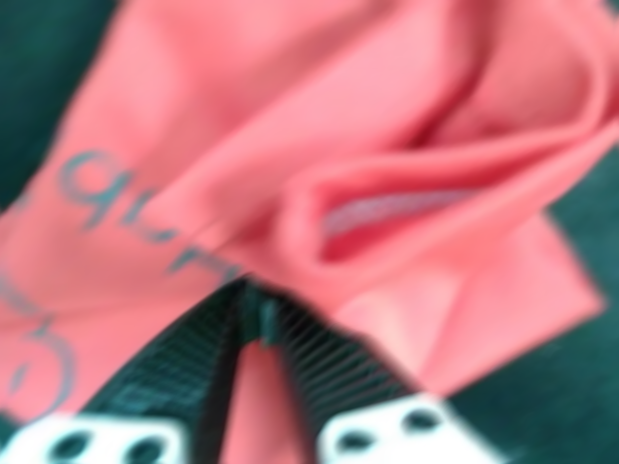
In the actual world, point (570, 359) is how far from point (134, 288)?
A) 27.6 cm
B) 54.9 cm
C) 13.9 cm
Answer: C
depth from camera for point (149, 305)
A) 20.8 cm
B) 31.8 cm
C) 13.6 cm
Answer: C
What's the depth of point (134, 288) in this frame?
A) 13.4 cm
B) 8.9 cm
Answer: A
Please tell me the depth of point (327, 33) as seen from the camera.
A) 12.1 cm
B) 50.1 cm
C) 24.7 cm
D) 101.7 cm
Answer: A
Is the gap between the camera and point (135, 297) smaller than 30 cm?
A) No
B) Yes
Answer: B
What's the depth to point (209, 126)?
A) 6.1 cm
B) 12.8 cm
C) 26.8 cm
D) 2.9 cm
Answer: B
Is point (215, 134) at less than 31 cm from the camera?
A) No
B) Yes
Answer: B
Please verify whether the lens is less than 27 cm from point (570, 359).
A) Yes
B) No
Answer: A
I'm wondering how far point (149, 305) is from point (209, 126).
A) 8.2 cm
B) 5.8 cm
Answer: B
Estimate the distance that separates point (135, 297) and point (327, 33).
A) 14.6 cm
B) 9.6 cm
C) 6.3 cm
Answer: B
